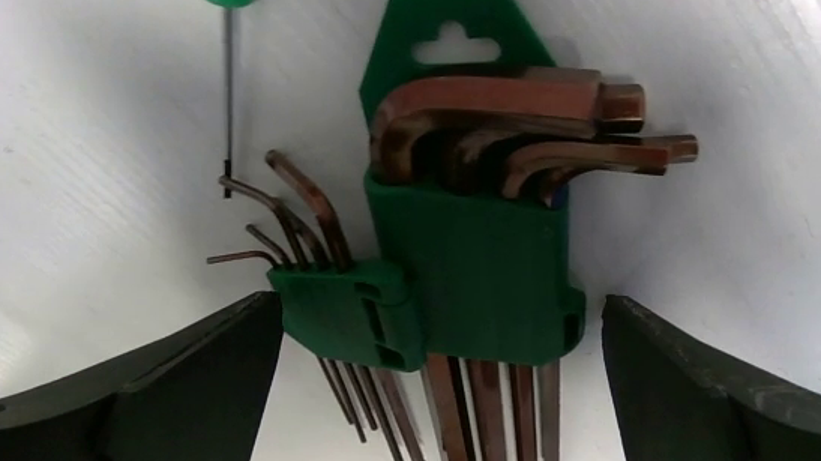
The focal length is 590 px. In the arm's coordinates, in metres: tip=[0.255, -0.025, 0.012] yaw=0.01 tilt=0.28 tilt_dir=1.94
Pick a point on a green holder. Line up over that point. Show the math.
Green holder: pixel (482, 259)
Going straight down, the gripper lands at: (438, 307)
Offset right in the image ≈ 0.011 m
Offset up in the image ≈ 0.025 m
Image right, in the arm's axes = (cos(yaw), sin(yaw)) = (cos(0.01), sin(0.01)) = (1.000, 0.010)
Image up, in the arm's axes = (-sin(yaw), cos(yaw)) = (-0.010, 1.000)
Move = offset right · image right + offset up · image up = 0.011 · (1.000, 0.010) + 0.025 · (-0.010, 1.000) = (0.011, 0.025) m
New position = tip + move = (0.255, -0.025) + (0.011, 0.025) = (0.266, 0.000) m
Length of the move = √(0.011² + 0.025²) = 0.027 m
Lined up to begin with (within 0.02 m)? 0.027 ≥ 0.02, so no
